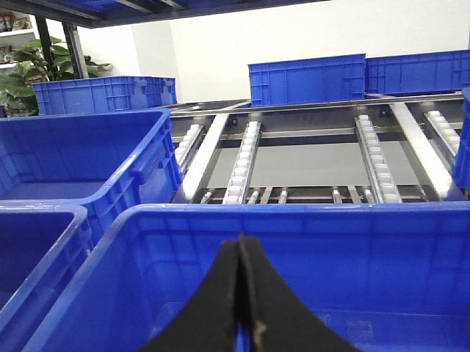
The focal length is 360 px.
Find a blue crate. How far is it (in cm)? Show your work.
Position in the image: (322, 78)
Endpoints: (251, 85), (364, 76)
Size in the image = sqrt((364 - 251)^2 + (85 - 76)^2) = 113 px
True size ≈ 42.9 cm
Depth = focal length * true size / size in the image = 360 * 42.9 / 113 = 136.7 cm
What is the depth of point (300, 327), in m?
0.07
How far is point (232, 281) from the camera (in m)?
0.09
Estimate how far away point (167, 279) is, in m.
0.48
